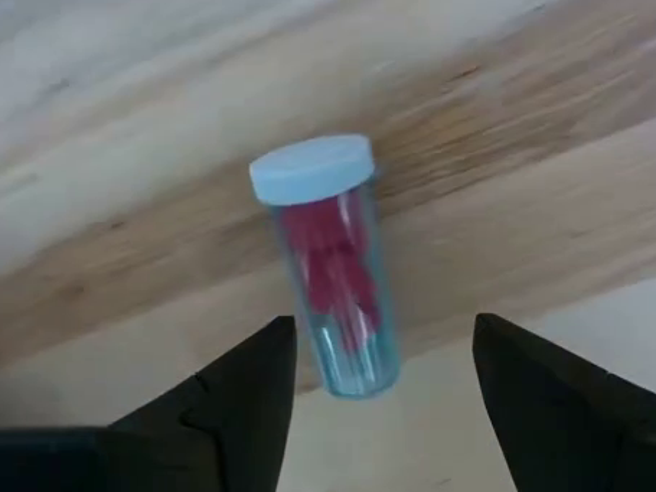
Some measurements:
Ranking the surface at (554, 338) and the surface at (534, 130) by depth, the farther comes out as the surface at (554, 338).
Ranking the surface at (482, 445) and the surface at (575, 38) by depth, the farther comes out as the surface at (482, 445).
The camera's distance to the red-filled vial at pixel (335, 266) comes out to 11.0 centimeters.
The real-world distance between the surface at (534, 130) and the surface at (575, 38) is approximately 2.1 centimeters.
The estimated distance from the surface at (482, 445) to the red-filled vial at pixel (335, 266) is 9.0 centimeters.
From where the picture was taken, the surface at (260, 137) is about 11.5 centimeters away.
